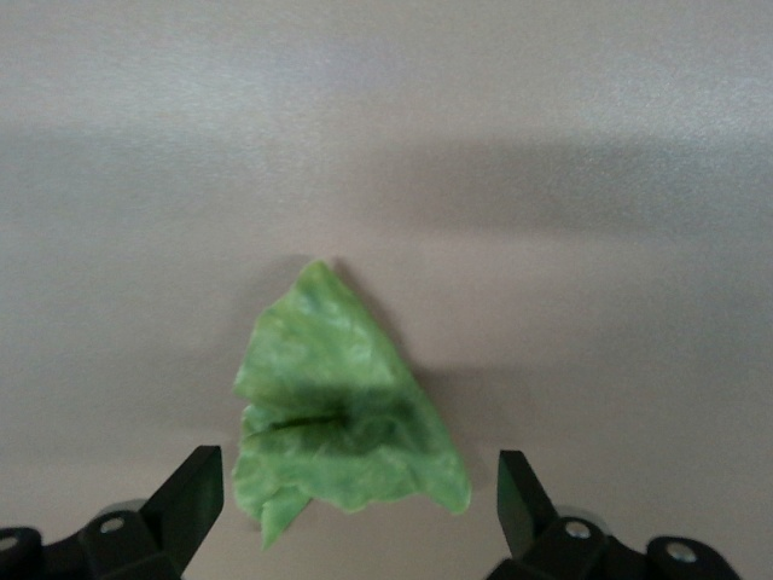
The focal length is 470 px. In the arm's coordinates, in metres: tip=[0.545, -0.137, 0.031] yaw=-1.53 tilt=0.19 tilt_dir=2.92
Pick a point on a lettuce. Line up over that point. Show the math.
Lettuce: at (338, 417)
Where the gripper would land: (366, 441)
Error right in the picture ~ -0.011 m
Error up in the picture ~ 0.009 m
Picture right, in the arm's axes = (cos(yaw), sin(yaw)) = (cos(-1.53), sin(-1.53)) = (0.041, -0.999)
Picture up, in the arm's axes = (-sin(yaw), cos(yaw)) = (0.999, 0.041)
Move = error right * picture right + error up * picture up = -0.011 * (0.041, -0.999) + 0.009 * (0.999, 0.041) = (0.009, 0.011) m
Goal = tip + move = (0.545, -0.137) + (0.009, 0.011) = (0.554, -0.126) m
Length of the move = sqrt(0.009**2 + 0.011**2) = 0.014 m
Already lined up (within 0.02 m)? 0.014 < 0.02, so yes
